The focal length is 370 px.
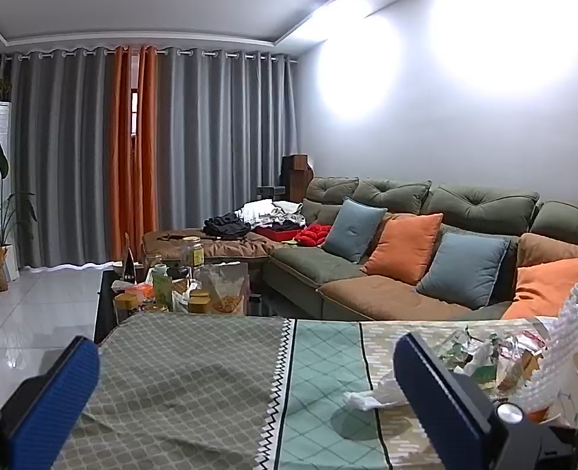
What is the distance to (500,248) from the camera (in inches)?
56.76

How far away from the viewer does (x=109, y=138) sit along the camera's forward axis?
3224mm

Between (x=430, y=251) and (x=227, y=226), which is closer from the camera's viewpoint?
(x=430, y=251)

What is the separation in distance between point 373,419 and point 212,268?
97.7 centimetres

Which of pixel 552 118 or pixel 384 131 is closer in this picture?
pixel 552 118

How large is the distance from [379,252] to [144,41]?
9.854ft

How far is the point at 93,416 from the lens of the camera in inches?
9.45

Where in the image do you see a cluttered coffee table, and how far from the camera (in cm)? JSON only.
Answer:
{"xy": [176, 290], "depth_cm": 129.6}

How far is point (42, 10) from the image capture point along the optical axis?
2.062 m

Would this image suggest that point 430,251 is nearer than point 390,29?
Yes

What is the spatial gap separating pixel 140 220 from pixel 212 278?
2.570m

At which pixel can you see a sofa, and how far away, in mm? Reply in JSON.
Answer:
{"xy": [388, 297], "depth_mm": 1595}

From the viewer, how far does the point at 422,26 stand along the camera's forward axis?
219.0cm

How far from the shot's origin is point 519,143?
165.3cm

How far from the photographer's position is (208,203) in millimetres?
3743

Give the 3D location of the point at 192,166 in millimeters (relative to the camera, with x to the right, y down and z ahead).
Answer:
(-986, -707, 3637)

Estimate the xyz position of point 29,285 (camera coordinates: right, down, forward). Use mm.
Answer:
(-2237, 451, 2562)

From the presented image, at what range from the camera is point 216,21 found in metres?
2.961

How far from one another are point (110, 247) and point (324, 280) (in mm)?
2459
